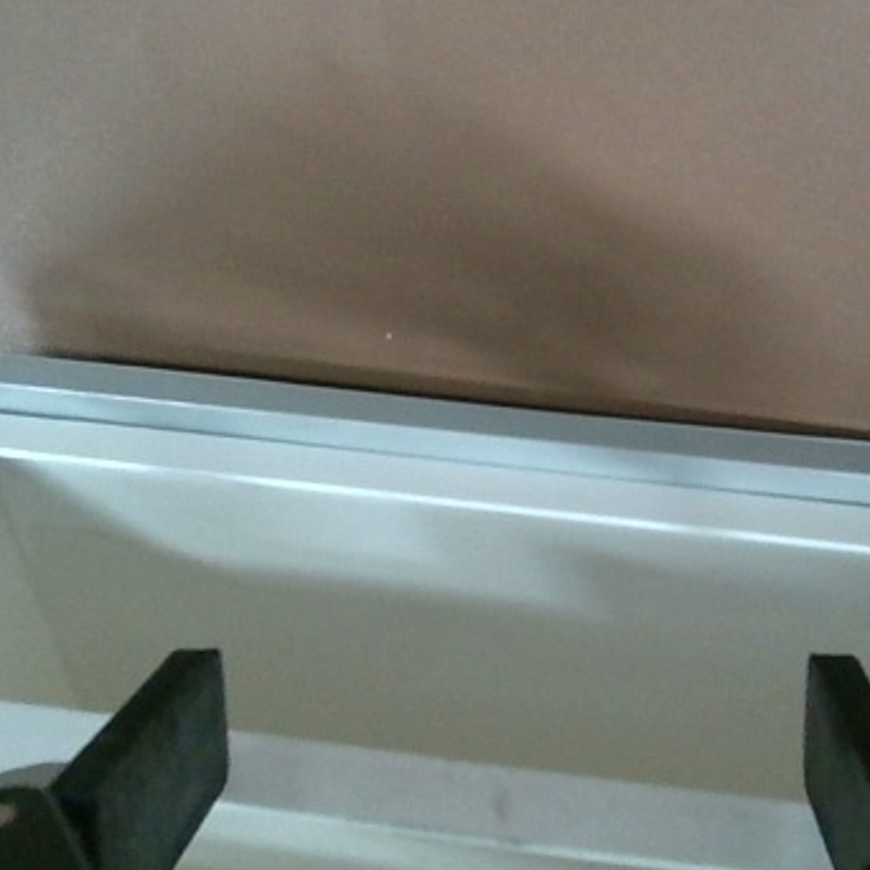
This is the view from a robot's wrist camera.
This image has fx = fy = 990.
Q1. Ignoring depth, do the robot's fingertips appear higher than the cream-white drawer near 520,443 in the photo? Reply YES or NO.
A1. NO

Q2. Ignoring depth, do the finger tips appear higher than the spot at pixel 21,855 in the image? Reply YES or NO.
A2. YES

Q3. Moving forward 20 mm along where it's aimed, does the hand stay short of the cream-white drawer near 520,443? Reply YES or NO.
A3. YES

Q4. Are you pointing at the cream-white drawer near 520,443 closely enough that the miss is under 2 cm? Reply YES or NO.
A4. NO

